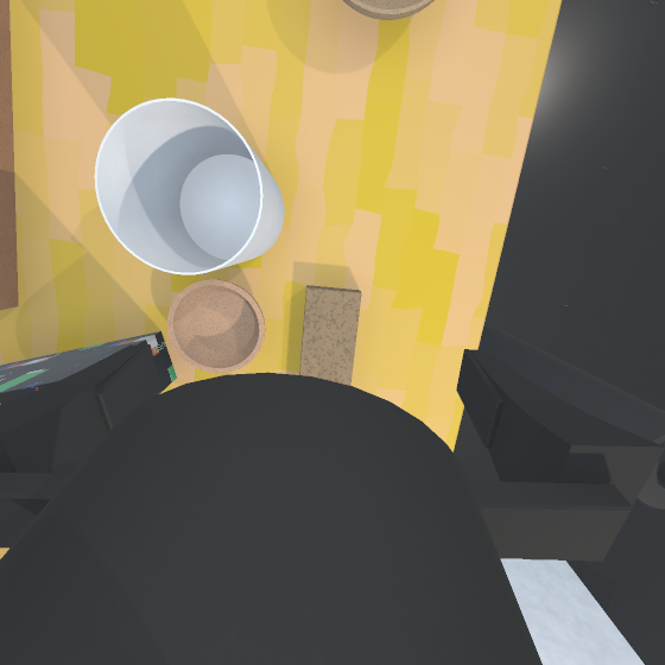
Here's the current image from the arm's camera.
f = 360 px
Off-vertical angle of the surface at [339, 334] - 90 deg
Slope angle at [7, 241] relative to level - 90 deg
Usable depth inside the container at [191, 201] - 10.7 centimetres
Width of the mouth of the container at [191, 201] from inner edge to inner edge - 8.3 centimetres
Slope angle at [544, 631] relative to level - 90 deg
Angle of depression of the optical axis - 76 deg
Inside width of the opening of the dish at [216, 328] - 7.1 centimetres
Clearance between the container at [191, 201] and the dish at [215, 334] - 1.4 centimetres
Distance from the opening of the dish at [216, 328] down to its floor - 2.0 centimetres
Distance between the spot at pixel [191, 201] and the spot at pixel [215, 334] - 11.1 centimetres
